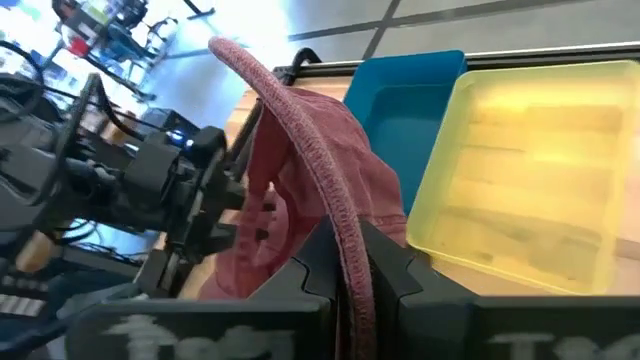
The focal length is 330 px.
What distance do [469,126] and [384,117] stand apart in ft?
0.494

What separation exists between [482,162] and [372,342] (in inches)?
16.93

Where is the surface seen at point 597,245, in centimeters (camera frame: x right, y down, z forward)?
(29.0, 6.7, 33.4)

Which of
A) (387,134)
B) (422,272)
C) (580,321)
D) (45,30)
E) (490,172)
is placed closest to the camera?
(580,321)

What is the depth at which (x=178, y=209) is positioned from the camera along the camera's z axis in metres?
0.312

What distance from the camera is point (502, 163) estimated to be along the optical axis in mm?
425

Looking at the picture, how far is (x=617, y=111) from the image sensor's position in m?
0.376

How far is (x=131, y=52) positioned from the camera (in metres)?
4.029

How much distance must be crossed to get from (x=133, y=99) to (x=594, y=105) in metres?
4.544

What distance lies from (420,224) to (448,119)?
14.4cm

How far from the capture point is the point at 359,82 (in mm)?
574

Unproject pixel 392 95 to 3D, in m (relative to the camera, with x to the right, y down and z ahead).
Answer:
(0.135, -0.153, 0.585)

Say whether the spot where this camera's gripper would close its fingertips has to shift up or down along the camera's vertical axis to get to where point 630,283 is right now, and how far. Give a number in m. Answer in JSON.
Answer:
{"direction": "down", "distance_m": 0.080}

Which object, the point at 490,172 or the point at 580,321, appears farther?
the point at 490,172

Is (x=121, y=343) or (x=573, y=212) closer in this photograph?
(x=121, y=343)

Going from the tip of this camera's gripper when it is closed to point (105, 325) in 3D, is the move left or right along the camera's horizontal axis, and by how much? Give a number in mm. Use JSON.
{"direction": "left", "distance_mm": 33}

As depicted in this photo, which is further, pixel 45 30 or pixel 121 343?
pixel 45 30

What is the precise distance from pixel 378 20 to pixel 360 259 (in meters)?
2.261

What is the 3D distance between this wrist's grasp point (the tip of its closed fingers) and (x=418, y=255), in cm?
35.4

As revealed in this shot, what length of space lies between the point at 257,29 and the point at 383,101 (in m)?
2.844

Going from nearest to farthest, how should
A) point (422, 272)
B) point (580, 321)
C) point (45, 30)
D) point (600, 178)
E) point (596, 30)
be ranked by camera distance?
1. point (580, 321)
2. point (422, 272)
3. point (600, 178)
4. point (596, 30)
5. point (45, 30)

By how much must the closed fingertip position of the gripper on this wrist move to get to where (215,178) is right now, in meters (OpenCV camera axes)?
(-0.116, -0.020, 0.227)

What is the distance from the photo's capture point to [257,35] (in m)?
2.986

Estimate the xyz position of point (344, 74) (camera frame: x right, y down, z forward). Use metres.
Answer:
(0.057, -0.223, 0.687)

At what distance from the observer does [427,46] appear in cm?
173.0

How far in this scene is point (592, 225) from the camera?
343 mm

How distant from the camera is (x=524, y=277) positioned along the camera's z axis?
1.167 feet
